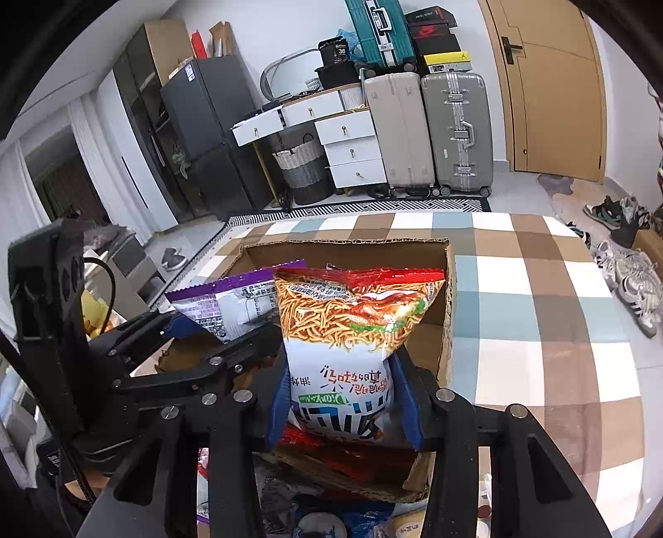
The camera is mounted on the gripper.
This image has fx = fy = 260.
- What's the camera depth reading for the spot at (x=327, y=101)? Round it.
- 131 cm
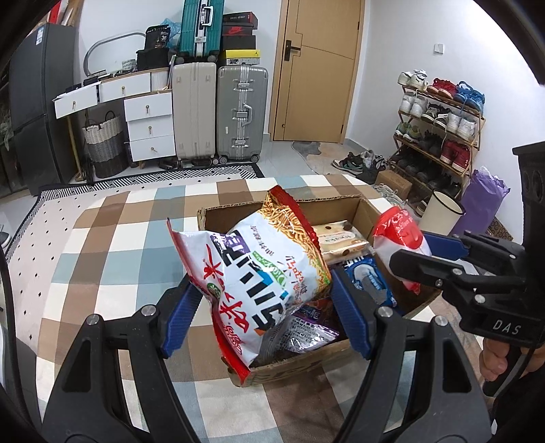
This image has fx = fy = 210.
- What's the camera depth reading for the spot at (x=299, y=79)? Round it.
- 206 cm
